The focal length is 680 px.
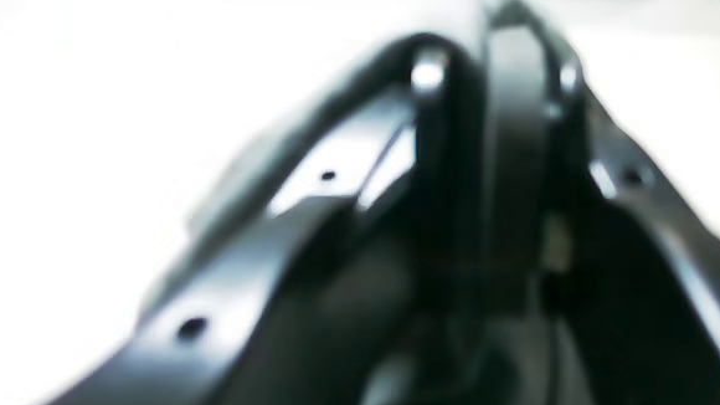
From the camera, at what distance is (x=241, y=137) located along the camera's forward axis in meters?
0.521

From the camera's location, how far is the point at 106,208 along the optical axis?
0.475 m

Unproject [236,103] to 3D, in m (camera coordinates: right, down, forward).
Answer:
(-0.093, -0.078, 0.546)

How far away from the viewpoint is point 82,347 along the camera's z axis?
41.2 centimetres

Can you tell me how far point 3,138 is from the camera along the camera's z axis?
51.5 centimetres

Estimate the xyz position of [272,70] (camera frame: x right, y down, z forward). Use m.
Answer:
(-0.070, -0.111, 0.575)

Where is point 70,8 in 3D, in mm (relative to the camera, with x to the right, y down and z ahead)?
(-245, -170, 618)

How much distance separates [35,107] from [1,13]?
13.2 cm

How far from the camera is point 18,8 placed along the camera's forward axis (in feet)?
2.015

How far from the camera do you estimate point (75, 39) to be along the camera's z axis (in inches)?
23.32

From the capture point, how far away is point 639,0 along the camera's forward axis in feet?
2.242

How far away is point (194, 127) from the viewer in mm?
528

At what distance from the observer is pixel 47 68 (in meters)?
0.565
